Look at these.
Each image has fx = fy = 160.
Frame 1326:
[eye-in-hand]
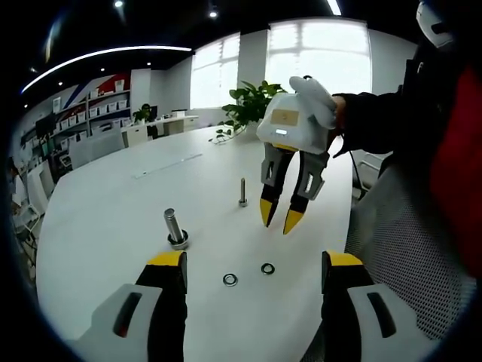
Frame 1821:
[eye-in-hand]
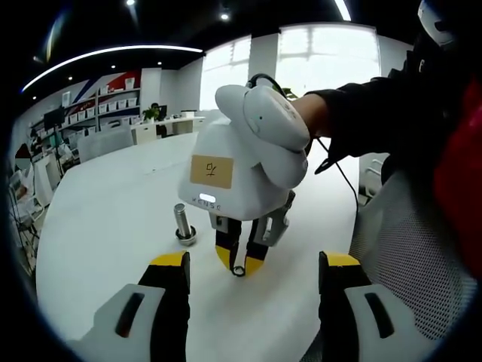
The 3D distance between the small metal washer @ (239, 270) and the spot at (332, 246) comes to seventeen centimetres.
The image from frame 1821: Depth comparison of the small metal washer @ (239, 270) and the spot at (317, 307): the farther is the small metal washer @ (239, 270).
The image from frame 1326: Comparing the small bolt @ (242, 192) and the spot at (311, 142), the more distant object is the small bolt @ (242, 192).
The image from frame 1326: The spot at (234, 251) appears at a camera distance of twenty-three centimetres.
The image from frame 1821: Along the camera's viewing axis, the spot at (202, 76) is three hundred eighty-one centimetres out.
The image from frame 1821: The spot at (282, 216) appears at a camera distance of fifteen centimetres.
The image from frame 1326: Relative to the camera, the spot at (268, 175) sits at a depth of twenty-three centimetres.
